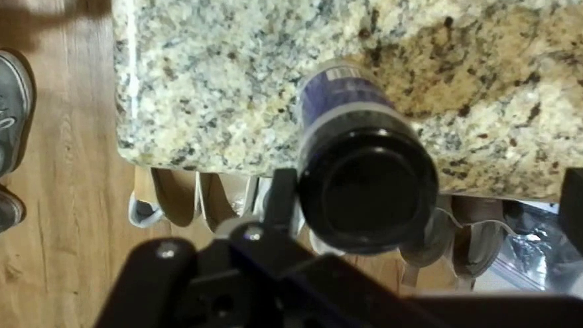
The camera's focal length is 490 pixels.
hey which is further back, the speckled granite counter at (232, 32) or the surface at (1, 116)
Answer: My answer is the surface at (1, 116).
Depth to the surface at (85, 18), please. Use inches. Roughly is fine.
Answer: 42 inches.
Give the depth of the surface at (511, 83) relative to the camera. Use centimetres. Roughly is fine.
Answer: It's roughly 24 centimetres from the lens.
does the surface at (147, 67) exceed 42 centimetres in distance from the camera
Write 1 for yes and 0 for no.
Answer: 0
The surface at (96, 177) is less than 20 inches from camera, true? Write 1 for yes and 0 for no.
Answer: 0
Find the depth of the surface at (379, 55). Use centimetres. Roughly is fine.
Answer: Depth: 24 centimetres.
